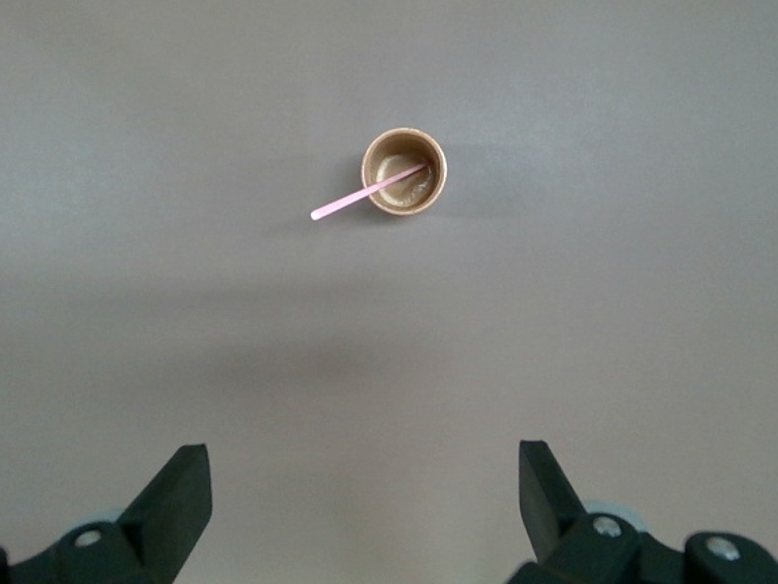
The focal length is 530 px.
Along the gripper's pointing direction, the cup lies ahead of the fingertips by 404 mm.
With the gripper as reference, the cup sits to the right.
According to the wrist camera, the cup sits relative to the claw's center line at 130 mm up.
